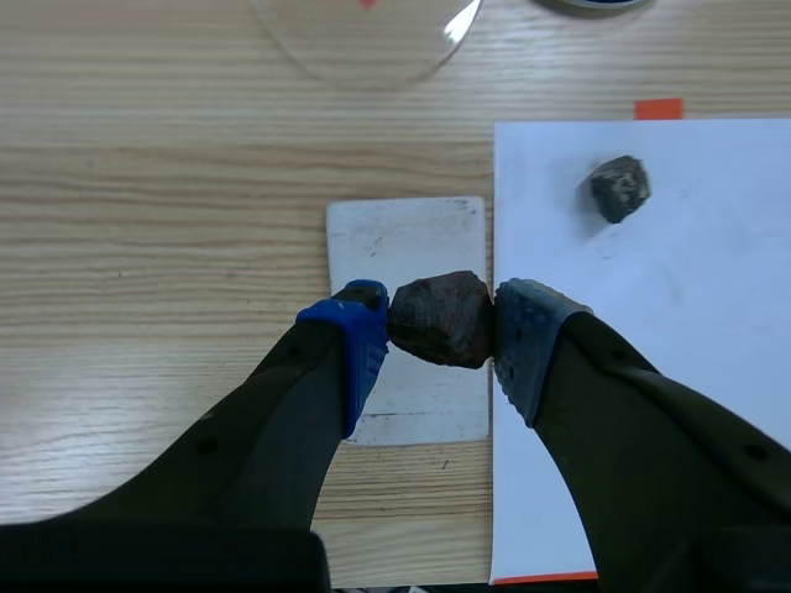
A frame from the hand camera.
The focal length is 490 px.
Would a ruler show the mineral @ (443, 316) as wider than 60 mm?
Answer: no
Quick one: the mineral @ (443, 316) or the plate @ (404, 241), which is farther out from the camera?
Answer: the plate
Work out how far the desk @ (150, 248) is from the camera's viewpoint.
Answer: 203 mm
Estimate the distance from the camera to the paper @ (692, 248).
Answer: 207 mm
